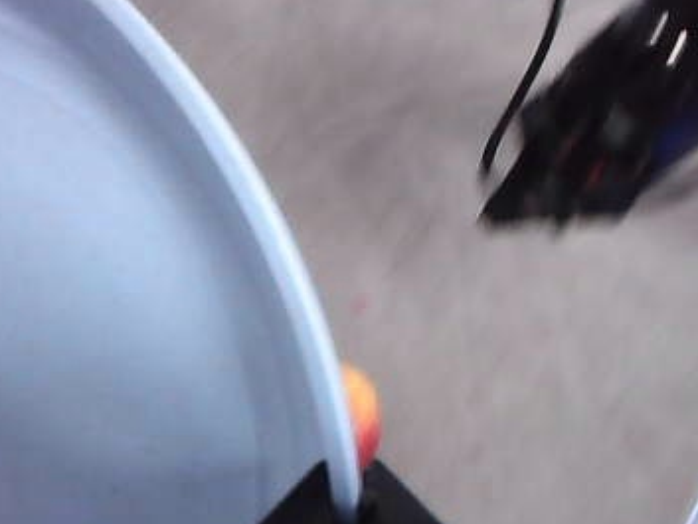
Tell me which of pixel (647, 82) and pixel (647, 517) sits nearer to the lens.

Pixel (647, 82)

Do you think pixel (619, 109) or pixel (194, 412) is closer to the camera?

Pixel (194, 412)

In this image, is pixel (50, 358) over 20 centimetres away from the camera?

No

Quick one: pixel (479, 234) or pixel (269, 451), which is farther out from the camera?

Pixel (479, 234)

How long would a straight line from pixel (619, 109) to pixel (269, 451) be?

23.1 centimetres

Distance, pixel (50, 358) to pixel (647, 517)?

48.2 centimetres

